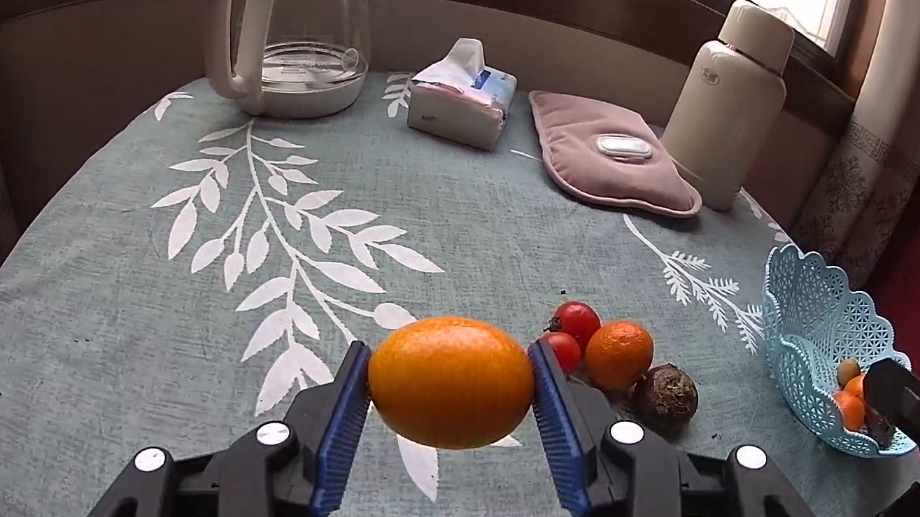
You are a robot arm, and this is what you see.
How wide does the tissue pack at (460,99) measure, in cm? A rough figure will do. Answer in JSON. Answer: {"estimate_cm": 10}
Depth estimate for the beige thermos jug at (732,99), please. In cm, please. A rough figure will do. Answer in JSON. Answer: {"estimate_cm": 38}
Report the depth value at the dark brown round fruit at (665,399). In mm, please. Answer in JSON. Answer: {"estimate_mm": 204}
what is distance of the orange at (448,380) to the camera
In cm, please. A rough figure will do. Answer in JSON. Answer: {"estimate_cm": 10}
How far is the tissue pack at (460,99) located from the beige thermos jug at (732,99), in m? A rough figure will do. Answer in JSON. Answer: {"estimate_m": 0.30}
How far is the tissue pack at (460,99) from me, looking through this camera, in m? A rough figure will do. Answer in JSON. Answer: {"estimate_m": 0.40}
